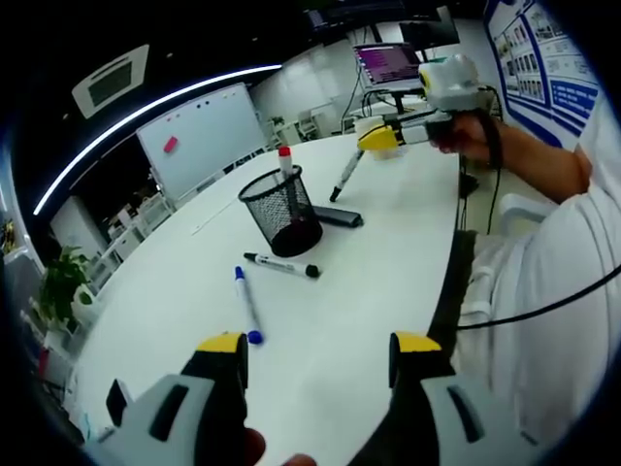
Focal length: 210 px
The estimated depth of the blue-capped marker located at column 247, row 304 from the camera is 8 inches.
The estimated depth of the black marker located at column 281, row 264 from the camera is 10 inches.
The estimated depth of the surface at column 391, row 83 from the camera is 25 inches.
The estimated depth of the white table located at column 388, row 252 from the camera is 9 inches.
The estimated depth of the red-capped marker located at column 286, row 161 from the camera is 8 inches.
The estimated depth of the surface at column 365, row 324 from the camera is 6 inches.
